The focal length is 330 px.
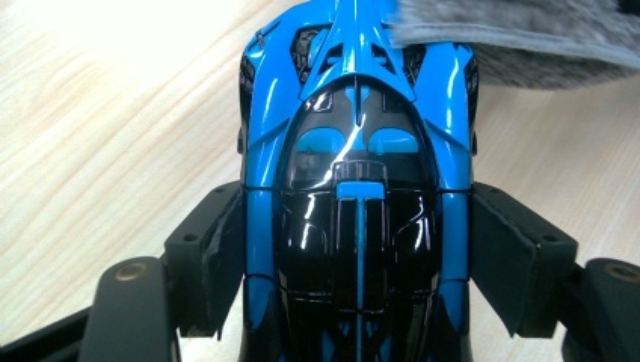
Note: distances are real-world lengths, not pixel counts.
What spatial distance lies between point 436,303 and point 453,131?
42mm

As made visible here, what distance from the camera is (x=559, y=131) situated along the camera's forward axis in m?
0.180

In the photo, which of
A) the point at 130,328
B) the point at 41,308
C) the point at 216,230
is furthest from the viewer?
the point at 41,308

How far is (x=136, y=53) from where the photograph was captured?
0.189m

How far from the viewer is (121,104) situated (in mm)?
179

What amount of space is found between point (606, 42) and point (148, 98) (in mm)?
204

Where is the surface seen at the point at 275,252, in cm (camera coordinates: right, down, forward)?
(-1.1, 1.7, 8.0)

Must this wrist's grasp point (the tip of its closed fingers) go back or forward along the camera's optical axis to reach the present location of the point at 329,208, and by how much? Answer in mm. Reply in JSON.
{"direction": "back", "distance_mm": 39}

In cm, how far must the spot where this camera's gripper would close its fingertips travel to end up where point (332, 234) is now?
4.1

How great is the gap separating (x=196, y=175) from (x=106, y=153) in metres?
0.050

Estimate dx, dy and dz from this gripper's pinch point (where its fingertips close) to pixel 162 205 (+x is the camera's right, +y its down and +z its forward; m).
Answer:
(-0.089, 0.005, 0.050)

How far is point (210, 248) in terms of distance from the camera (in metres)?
0.067

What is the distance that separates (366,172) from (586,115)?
0.179 metres

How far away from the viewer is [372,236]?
0.239 ft

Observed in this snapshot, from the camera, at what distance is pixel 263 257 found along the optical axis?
80mm

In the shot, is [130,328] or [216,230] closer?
[130,328]

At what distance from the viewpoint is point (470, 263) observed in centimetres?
8.3

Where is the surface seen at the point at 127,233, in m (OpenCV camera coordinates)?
(-0.094, 0.025, 0.159)

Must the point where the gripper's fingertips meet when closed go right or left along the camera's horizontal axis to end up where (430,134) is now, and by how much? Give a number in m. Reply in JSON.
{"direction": "right", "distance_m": 0.018}

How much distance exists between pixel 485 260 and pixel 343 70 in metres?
0.058

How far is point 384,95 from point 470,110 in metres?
0.023

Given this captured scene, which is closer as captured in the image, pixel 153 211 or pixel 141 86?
pixel 153 211

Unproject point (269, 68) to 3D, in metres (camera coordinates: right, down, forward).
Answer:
(-0.013, -0.029, 0.084)

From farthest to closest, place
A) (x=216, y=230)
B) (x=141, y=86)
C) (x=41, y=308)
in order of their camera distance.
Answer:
(x=141, y=86) → (x=41, y=308) → (x=216, y=230)

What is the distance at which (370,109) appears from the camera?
0.081 metres

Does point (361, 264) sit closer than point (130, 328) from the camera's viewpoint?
No

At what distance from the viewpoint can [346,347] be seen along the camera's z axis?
0.238 ft
